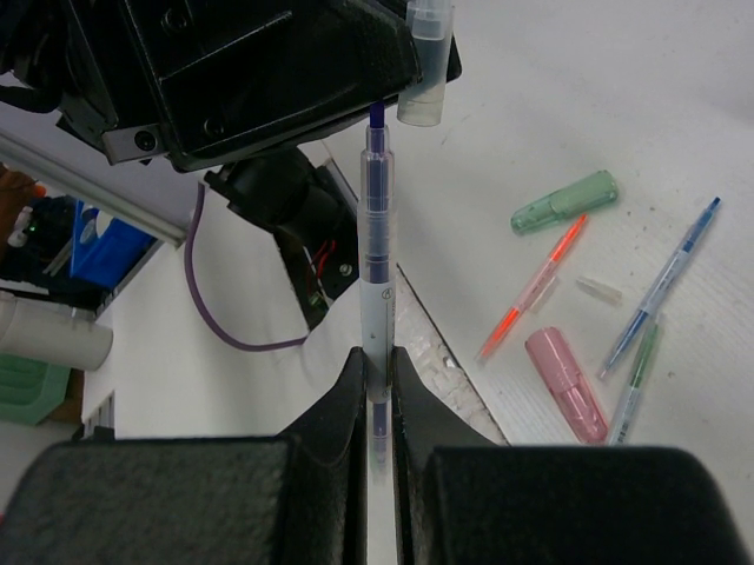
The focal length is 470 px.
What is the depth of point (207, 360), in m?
0.605
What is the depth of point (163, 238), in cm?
77.7
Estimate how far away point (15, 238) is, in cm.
127.5
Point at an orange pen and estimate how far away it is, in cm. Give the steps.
Pixel: (537, 283)
Opposite edges: (483, 359), (586, 217)
Apparent span = √((586 - 483)² + (359 - 217)²) = 175 px
Actual span ≈ 13.8 cm
Depth = focal length · actual span / apparent span = 470 · 13.8 / 175 = 37.1 cm
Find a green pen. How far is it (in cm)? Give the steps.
Pixel: (595, 191)
Opposite edges: (511, 222), (615, 183)
Apparent span = √((615 - 511)² + (222 - 183)²) = 111 px
Actual span ≈ 8.4 cm
Depth = focal length · actual span / apparent span = 470 · 8.4 / 111 = 35.6 cm
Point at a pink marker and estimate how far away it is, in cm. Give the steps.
Pixel: (554, 359)
Opposite edges: (553, 395), (583, 379)
Apparent span = √((583 - 553)² + (395 - 379)²) = 34 px
Actual span ≈ 2.3 cm
Depth = focal length · actual span / apparent span = 470 · 2.3 / 34 = 31.8 cm
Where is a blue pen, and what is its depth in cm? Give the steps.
Pixel: (679, 259)
Opposite edges: (603, 378), (718, 198)
Apparent span = √((718 - 603)² + (378 - 198)²) = 214 px
Actual span ≈ 14.5 cm
Depth = focal length · actual span / apparent span = 470 · 14.5 / 214 = 31.8 cm
